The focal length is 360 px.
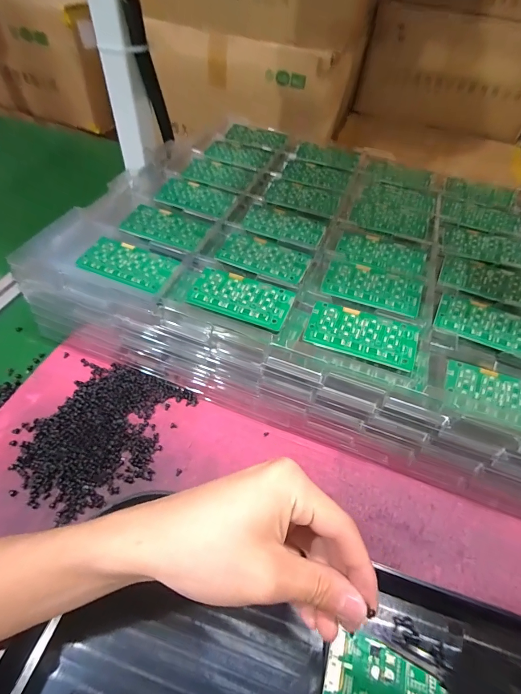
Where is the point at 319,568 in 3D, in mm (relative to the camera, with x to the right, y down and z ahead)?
(31, 116, 187)

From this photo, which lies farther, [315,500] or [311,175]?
[311,175]

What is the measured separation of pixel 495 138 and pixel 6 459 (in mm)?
1491

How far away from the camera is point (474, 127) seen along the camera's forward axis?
1.136 m

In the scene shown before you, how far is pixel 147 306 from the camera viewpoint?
0.329 m

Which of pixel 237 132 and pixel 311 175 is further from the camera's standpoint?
pixel 237 132

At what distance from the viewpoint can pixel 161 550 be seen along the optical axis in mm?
168

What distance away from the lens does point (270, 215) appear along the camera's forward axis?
1.394 feet

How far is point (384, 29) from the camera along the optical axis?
1.042 meters

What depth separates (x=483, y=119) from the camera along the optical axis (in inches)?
43.90

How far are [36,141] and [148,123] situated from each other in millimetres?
651

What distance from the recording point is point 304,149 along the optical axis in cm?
55.3

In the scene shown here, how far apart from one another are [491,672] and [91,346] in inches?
15.94

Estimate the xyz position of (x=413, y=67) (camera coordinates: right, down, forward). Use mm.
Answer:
(461, -846, 1085)

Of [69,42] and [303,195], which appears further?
[69,42]

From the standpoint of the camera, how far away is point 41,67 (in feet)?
2.822

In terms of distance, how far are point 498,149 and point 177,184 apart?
1.117 m

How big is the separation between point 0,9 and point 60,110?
0.661ft

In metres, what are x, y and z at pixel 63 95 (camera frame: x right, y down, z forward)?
(-0.493, -0.627, 0.895)

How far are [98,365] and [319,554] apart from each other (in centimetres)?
29.2

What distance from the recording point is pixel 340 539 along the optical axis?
18.9cm

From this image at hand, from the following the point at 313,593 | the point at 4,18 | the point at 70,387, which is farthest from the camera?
the point at 4,18

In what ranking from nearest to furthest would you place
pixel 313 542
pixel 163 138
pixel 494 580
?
1. pixel 313 542
2. pixel 494 580
3. pixel 163 138
